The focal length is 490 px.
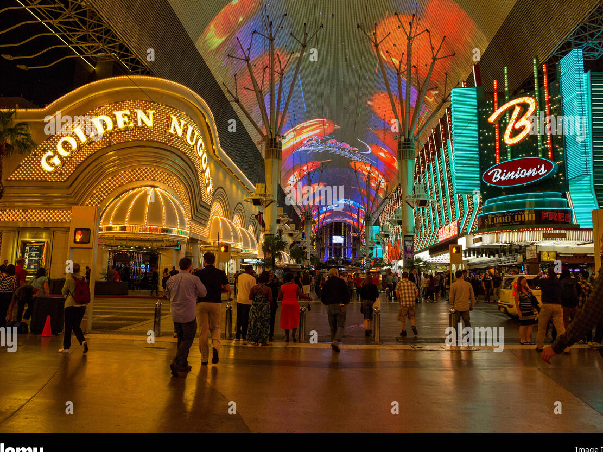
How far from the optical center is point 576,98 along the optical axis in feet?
83.4

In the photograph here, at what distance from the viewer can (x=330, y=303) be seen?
9.68 metres

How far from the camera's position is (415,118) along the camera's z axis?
3461 centimetres

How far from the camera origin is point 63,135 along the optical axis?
24.2 metres

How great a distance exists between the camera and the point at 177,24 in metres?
26.5

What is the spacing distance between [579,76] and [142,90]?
22.6 meters

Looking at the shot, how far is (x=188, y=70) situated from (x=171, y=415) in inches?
1095

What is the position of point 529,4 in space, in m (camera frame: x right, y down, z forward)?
(11.85, -11.47, 24.90)

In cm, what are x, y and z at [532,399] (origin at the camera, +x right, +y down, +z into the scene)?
(264, 198, 552)

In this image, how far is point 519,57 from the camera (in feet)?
93.8

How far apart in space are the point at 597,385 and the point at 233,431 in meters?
4.87

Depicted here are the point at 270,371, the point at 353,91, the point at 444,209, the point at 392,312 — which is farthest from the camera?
the point at 353,91

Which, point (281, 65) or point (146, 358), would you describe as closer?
point (146, 358)

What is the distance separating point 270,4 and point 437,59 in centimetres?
1278

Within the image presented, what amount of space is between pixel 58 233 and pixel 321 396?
21980 millimetres

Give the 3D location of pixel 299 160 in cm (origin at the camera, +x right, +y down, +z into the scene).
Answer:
(-21, -949, 7045)

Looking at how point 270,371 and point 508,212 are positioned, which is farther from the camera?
point 508,212

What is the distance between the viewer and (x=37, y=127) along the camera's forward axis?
2453 centimetres

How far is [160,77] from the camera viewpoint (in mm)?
26032

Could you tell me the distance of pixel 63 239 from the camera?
78.3 ft

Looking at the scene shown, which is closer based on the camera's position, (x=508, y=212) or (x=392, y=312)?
(x=392, y=312)
